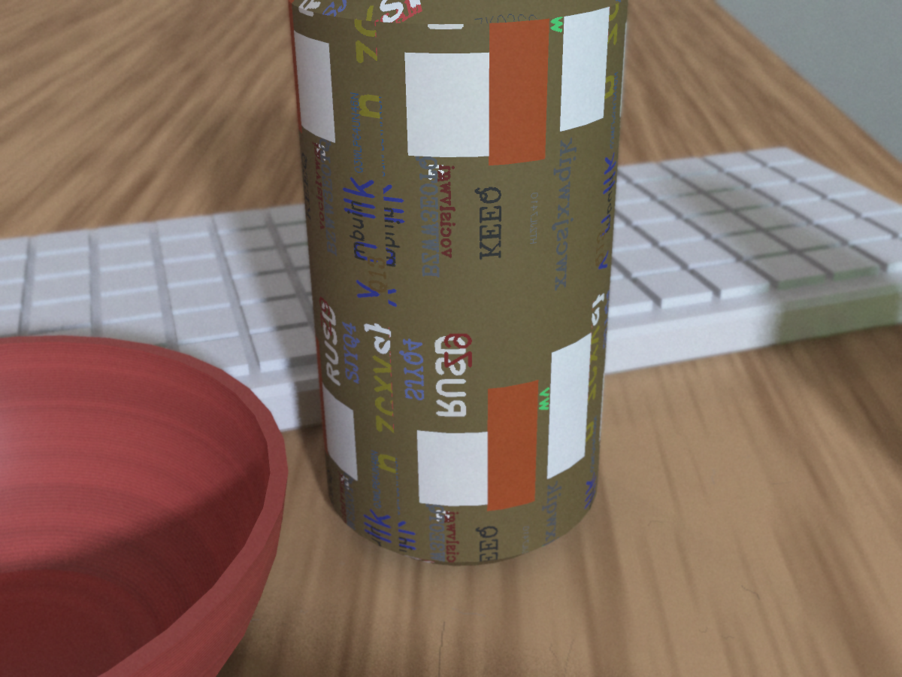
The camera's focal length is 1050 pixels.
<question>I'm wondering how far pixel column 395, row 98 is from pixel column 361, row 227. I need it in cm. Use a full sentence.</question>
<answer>The vector from pixel column 361, row 227 to pixel column 395, row 98 has a length of 2.5 centimeters.</answer>
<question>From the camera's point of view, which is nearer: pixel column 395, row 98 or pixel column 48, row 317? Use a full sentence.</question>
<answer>Between pixel column 395, row 98 and pixel column 48, row 317, the one that comes first in depth is pixel column 395, row 98.</answer>
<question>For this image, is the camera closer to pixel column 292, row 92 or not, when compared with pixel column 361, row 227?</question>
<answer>no</answer>
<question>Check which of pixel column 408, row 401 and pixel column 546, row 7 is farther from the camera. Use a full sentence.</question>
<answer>From the camera's viewpoint, the farther of pixel column 408, row 401 and pixel column 546, row 7 is pixel column 408, row 401.</answer>
